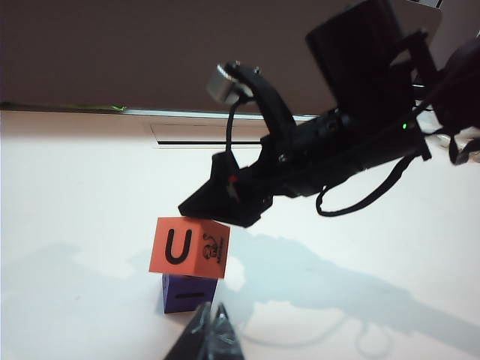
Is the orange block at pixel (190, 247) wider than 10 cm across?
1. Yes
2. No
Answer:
2
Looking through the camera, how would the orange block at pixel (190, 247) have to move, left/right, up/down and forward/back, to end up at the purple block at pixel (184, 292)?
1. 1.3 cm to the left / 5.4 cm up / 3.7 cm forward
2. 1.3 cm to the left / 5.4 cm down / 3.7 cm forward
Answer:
2
